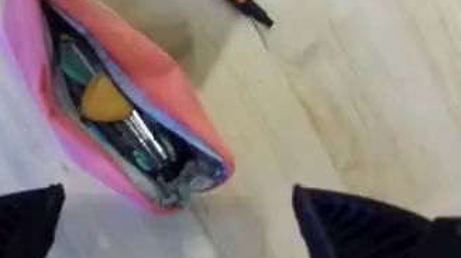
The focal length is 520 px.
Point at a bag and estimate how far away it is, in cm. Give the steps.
Location: (113, 105)
Opposite edges: (48, 121), (160, 50)
Span in pixels = √((160 − 48)² + (121 − 50)²) = 133 px
Physical span ≈ 10.3 cm
Depth = focal length × physical span ÷ span in pixels = 520 × 10.3 ÷ 133 = 40.3 cm
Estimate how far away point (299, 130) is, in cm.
47.2
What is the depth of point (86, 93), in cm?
41.0
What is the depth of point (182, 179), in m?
0.422
